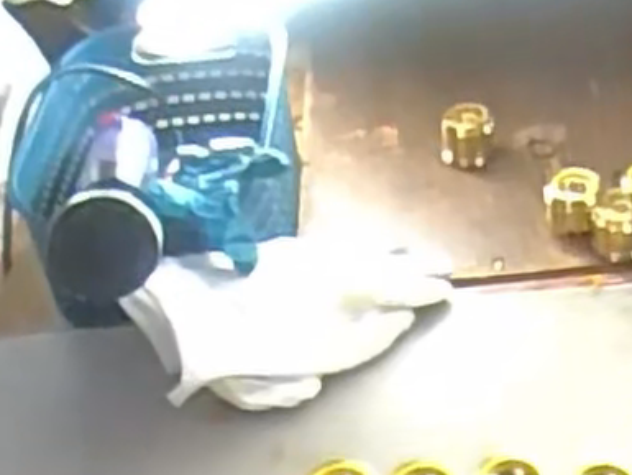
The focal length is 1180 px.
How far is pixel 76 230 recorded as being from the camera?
526mm

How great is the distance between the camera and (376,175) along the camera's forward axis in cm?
74.5

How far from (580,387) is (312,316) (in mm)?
138

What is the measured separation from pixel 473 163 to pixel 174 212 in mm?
207

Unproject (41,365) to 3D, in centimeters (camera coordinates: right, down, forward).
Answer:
(-13.9, 6.6, 64.0)

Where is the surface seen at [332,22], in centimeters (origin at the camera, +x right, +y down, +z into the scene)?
(1.7, -18.9, 104.1)

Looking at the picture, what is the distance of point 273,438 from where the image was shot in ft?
1.82

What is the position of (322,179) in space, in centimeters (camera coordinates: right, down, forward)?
(0.6, -3.6, 73.2)

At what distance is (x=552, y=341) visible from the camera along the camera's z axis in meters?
0.59

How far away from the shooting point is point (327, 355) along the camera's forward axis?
0.58 meters

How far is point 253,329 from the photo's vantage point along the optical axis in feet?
1.92

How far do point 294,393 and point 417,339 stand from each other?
69 millimetres

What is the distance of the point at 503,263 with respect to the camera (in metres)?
0.64

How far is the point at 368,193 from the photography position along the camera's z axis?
2.386 feet

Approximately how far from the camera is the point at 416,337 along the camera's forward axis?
59.3 centimetres

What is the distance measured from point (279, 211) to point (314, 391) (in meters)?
0.11

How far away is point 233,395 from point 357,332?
67mm
